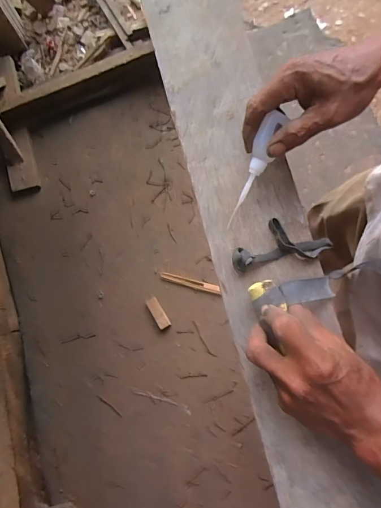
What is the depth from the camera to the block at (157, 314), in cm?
121.4
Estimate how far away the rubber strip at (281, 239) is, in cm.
38.1
